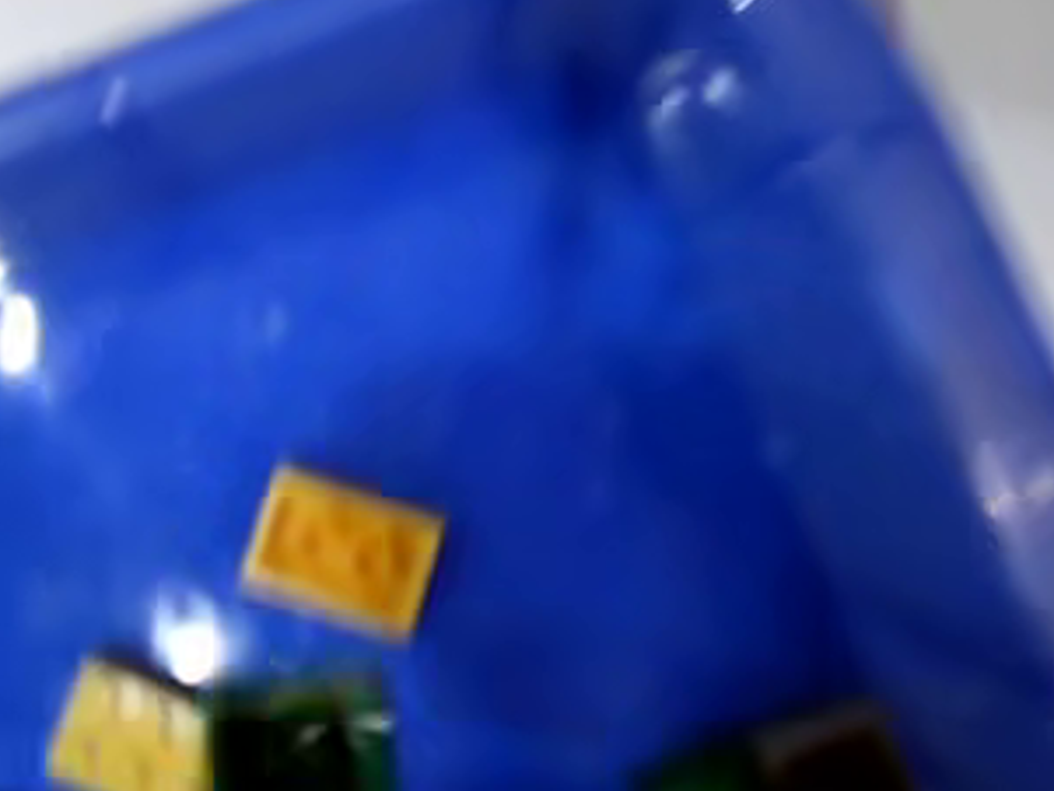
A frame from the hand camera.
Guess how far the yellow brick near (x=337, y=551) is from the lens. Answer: The camera is 18.7cm from the yellow brick near (x=337, y=551).
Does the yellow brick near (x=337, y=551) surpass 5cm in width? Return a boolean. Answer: false
